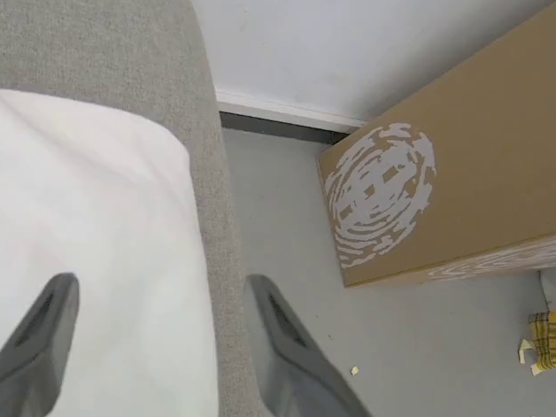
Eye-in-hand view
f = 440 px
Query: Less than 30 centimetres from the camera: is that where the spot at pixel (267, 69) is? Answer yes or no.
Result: No
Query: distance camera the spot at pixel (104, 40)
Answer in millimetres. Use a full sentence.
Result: In this image, the depth of the spot at pixel (104, 40) is roughly 229 millimetres.
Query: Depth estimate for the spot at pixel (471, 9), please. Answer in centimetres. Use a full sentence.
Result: The spot at pixel (471, 9) is at a depth of 60 centimetres.
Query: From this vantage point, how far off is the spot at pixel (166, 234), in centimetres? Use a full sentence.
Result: The range from the camera to the spot at pixel (166, 234) is 20 centimetres.
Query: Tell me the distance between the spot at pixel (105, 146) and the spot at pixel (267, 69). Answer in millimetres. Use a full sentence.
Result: Measured point to point, the spot at pixel (105, 146) and the spot at pixel (267, 69) are 459 millimetres apart.
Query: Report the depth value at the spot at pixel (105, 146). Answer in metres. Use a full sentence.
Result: Seen from the camera, the spot at pixel (105, 146) lies at a depth of 0.20 metres.
